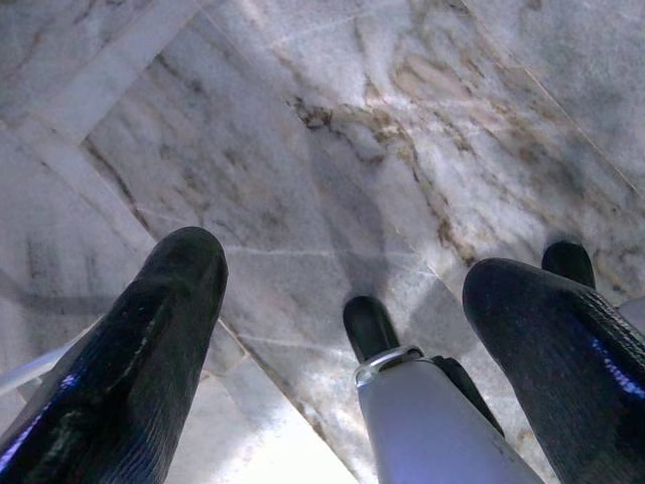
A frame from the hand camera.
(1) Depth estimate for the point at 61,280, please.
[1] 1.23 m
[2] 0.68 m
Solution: 2
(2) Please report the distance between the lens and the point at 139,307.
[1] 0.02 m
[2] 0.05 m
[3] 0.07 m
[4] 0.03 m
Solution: 3
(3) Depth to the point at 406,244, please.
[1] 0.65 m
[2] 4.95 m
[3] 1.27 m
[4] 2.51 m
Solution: 1
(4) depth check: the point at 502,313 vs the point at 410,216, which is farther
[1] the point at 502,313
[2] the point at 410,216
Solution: 2
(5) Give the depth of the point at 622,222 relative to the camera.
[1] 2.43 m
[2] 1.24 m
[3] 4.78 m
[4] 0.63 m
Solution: 4
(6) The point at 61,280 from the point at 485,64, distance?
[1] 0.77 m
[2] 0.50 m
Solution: 1
